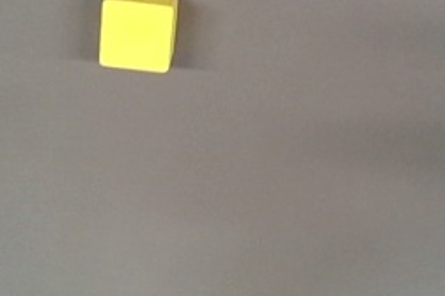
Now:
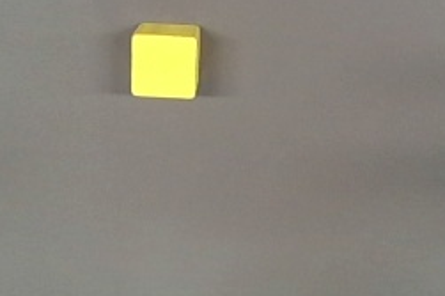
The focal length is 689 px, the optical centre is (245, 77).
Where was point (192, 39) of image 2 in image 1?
[168, 8]
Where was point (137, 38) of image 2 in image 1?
[108, 3]
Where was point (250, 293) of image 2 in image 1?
[216, 273]
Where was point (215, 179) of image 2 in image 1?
[185, 155]
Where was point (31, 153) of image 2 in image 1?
out of view
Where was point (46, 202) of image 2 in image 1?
[5, 169]
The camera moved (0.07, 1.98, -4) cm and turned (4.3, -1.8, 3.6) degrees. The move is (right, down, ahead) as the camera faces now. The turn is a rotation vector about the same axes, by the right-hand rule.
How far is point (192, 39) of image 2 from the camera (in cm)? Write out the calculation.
Same point in image 1: (168, 8)
Lens distortion: small
Without the rotation = (168, 8) rotated by (-4.3, 1.8, -3.6) degrees = (188, 64)
Shift in y = 64 - 39 = 25 px
Pixels from centre = 64 - 77 = -13 px
Depth = (focal length * move down - pixels from centre * move ahead) / shift = (689 * 1.98 - (-13) * (-4)) / 25 = (1364.22 - 52) / 25 = 1312.22 / 25 = 52.5 cm
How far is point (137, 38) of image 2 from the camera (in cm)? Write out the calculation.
Same point in image 1: (108, 3)
Lens distortion: small
Without the rotation = (108, 3) rotated by (-4.3, 1.8, -3.6) degrees = (128, 63)
Shift in y = 63 - 38 = 25 px
Pixels from centre = 63 - 77 = -14 px
Depth = (focal length * move down - pixels from centre * move ahead) / shift = (689 * 1.98 - (-14) * (-4)) / 25 = (1364.22 - 56) / 25 = 1308.22 / 25 = 52.3 cm
